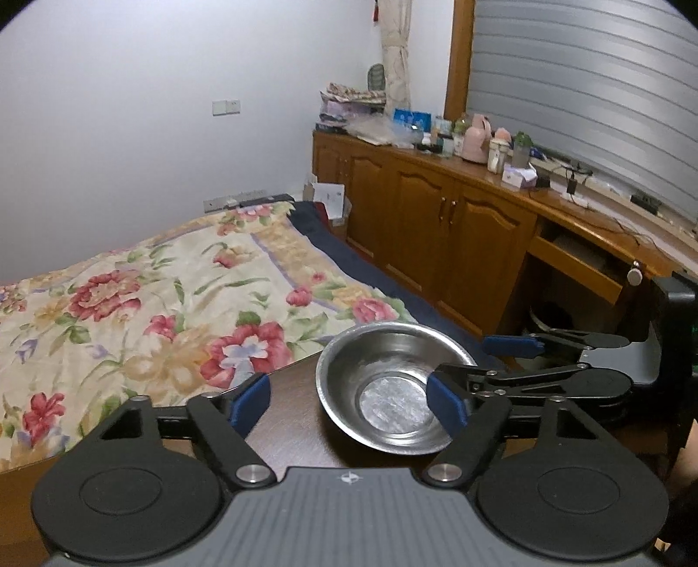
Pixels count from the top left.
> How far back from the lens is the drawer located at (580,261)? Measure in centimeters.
88.9
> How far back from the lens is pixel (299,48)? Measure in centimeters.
153.4
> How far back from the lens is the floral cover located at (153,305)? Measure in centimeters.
76.1
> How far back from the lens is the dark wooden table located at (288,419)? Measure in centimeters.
25.1
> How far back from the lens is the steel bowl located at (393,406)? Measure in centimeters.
25.5
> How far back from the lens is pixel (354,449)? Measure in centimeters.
23.5
